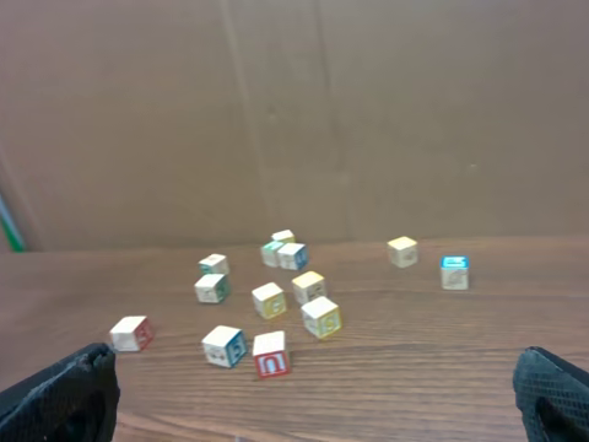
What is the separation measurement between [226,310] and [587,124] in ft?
1.74

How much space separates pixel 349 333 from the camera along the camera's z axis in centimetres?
43.5

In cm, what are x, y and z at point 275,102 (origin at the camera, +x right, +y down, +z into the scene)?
(-2.8, -18.3, 61.8)

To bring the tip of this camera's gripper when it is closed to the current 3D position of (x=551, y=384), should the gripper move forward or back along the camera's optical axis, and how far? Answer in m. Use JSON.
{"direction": "back", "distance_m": 0.018}

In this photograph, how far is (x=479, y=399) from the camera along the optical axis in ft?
1.03

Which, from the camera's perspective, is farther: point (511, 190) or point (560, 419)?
point (511, 190)

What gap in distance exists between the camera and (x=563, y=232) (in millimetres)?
545

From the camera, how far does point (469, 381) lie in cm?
33.5

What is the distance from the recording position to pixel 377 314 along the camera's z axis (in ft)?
1.50

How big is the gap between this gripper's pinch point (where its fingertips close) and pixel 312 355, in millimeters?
335

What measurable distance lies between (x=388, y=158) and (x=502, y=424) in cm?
39.1

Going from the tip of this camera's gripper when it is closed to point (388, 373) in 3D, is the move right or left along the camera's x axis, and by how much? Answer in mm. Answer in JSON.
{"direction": "right", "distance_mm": 81}

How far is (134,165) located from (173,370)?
464 mm

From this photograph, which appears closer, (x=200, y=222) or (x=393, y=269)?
(x=393, y=269)

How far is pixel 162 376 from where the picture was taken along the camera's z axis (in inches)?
16.99

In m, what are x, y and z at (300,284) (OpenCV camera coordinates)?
(0.008, 0.078, 0.496)

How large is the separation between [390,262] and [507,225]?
0.18 metres

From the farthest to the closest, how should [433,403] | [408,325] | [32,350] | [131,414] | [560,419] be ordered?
[32,350] → [408,325] → [131,414] → [433,403] → [560,419]

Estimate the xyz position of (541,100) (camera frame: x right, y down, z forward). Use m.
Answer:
(0.322, -0.158, 0.491)

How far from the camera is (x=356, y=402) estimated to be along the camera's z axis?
1.124 feet

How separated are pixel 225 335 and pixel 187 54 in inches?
17.74

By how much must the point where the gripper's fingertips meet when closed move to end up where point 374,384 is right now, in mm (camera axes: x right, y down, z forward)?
(66, 114, 261)

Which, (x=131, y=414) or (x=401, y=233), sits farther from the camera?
(x=401, y=233)

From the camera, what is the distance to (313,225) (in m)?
0.68

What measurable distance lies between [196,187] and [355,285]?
1.202 ft

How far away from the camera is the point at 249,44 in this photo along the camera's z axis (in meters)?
0.60

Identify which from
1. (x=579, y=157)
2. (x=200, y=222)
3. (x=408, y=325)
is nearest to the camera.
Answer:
(x=408, y=325)
